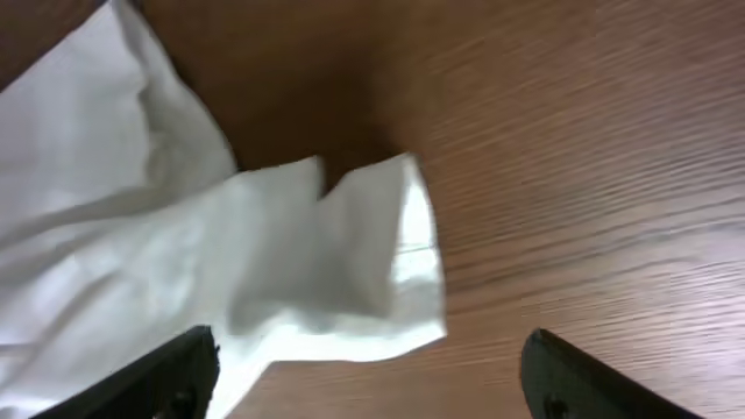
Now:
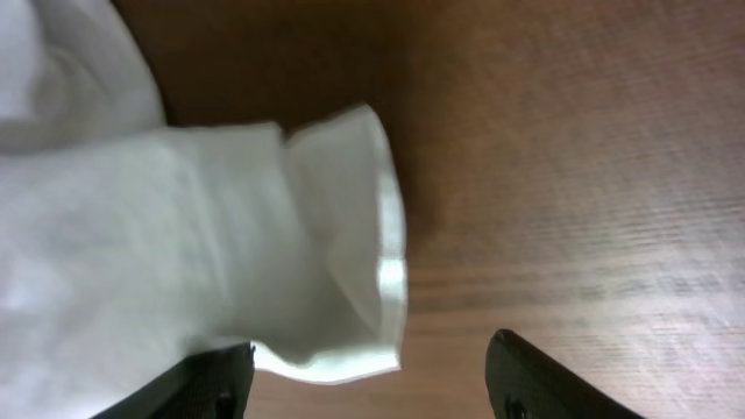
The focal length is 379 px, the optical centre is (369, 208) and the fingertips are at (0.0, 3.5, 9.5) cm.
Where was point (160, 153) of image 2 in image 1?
[235, 189]
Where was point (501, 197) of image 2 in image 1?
[501, 186]
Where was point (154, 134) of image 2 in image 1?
[230, 179]
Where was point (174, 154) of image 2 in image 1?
[245, 188]
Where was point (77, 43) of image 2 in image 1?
[171, 126]
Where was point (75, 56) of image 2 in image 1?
[170, 135]
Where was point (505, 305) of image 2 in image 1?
[524, 275]
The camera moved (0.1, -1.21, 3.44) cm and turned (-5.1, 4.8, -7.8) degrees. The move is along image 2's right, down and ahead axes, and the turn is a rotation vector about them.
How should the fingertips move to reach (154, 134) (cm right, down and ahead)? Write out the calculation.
Match in image 1: (230, 179)
Lens distortion: small
Without the rotation = (230, 179) rotated by (5.1, -4.8, 7.8) degrees = (199, 121)
Shift in x = 199 - 154 = 45 px
Pixels from centre = 199 - 369 = -170 px
Depth = (focal length * move right - pixels from centre * move ahead) / shift = (379 * 0.1 - (-170) * 3.44) / 45 = (37.9 - (-584.8)) / 45 = 622.7 / 45 = 13.8 cm
Right of the camera = (x - centre x) * depth / focal length = (154 - 369) * 13.8 / 379 = -7.8 cm
Down from the camera = (y - centre y) * depth / focal length = (134 - 208) * 13.8 / 379 = -2.7 cm
From the fingertips = (right, down, depth) - fingertips = (-7.8, -2.7, 13.8) - (0.0, 3.5, 9.5) = (-7.8, -6.2, 4.3) cm
Between the fingers? no
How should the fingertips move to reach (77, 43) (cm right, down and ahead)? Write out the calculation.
Match in image 1: (171, 126)
Lens distortion: small
Without the rotation = (171, 126) rotated by (5.1, -4.8, 7.8) degrees = (139, 54)
Shift in x = 139 - 77 = 62 px
Pixels from centre = 139 - 369 = -230 px
Depth = (focal length * move right - pixels from centre * move ahead) / shift = (379 * 0.1 - (-230) * 3.44) / 62 = (37.9 - (-791.2)) / 62 = 829.1 / 62 = 13.4 cm
Right of the camera: about -10.5 cm
Down from the camera: about -5.9 cm
From the fingertips = (right, down, depth) - fingertips = (-10.5, -5.9, 13.4) - (0.0, 3.5, 9.5) = (-10.5, -9.4, 3.9) cm
Between the fingers? no
